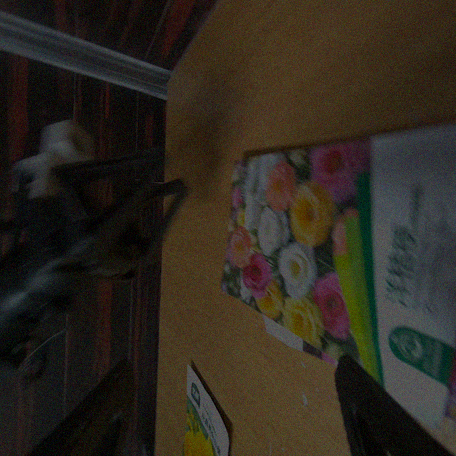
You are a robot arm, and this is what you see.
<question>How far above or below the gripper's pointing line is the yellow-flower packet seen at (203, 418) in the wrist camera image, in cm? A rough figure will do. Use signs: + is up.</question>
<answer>-24</answer>
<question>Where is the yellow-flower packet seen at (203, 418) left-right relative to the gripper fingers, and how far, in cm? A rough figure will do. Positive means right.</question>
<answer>-3</answer>
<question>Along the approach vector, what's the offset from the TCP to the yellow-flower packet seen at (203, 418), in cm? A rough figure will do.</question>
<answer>11</answer>
